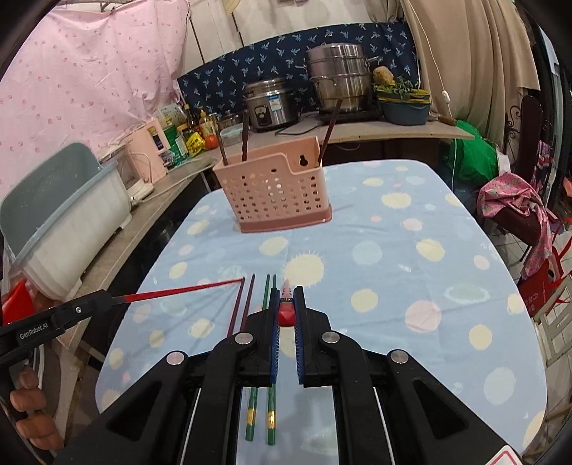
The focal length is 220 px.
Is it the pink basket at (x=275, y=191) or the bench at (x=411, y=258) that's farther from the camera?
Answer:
The pink basket.
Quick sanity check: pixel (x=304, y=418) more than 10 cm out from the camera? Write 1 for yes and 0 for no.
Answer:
1
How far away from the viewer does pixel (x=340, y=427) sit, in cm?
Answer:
Approx. 4.0 cm.
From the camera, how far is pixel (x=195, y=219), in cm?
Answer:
Approx. 55.7 cm.
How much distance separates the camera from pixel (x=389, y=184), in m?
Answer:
Approx. 0.451 m.
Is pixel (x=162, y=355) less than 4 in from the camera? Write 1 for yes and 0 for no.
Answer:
0
